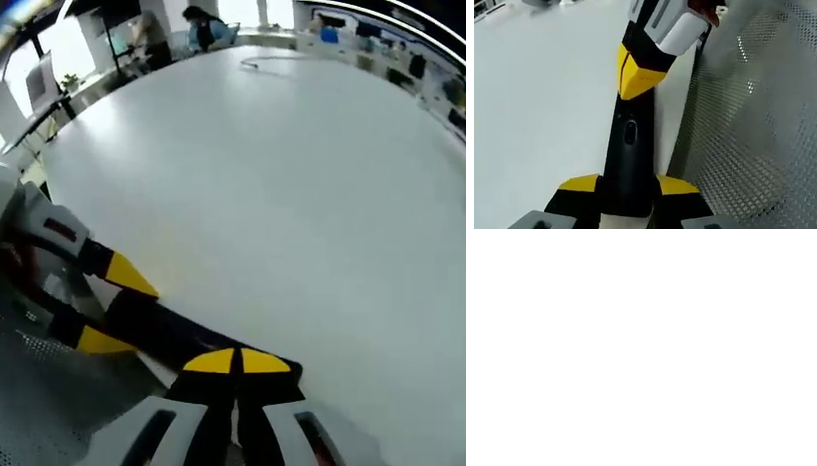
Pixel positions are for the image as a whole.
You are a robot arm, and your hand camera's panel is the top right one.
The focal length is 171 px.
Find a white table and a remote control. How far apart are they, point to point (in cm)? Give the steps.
White table: at (508, 108), depth ≈ 17.7 cm
Remote control: at (628, 142), depth ≈ 13.5 cm
Gap in the image plane ≈ 15.6 cm
Depth gap = 17.7 - 13.5 = 4.2 cm
Total distance = √(gap in the image plane² + depth gap²) = √(15.6² + 4.2²) = 16.2 cm
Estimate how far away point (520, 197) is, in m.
0.107
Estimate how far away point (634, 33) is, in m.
0.127
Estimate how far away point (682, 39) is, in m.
0.098
